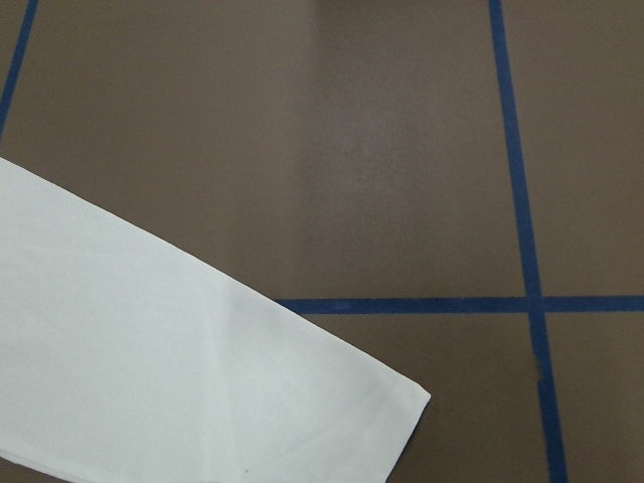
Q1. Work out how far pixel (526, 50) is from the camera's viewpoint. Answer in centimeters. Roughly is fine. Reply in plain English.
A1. In camera coordinates, pixel (526, 50) has a depth of 35 cm.

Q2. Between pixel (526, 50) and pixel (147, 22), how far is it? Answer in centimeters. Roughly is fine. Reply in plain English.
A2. The actual distance between pixel (147, 22) and pixel (526, 50) is close to 31 cm.

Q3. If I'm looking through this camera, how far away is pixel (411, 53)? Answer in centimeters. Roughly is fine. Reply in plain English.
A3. The distance between the lens and pixel (411, 53) is 36 cm.

